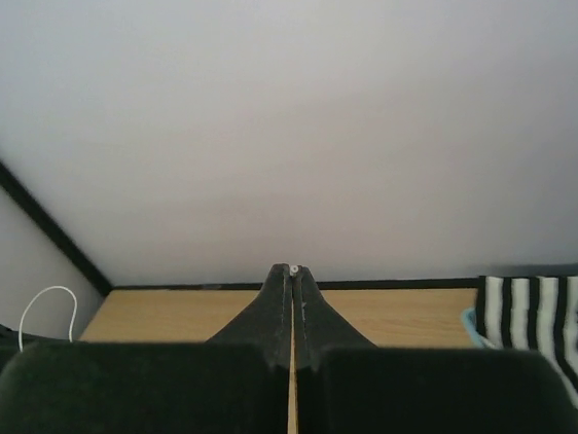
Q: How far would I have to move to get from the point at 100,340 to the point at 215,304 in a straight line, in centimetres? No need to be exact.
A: 29 cm
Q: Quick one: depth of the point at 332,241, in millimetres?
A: 790 mm
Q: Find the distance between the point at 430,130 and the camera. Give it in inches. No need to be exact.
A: 23 in
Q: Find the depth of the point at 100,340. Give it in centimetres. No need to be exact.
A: 95 cm
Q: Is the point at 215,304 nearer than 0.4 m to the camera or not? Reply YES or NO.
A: NO
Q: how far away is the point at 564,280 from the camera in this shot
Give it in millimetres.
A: 583 mm
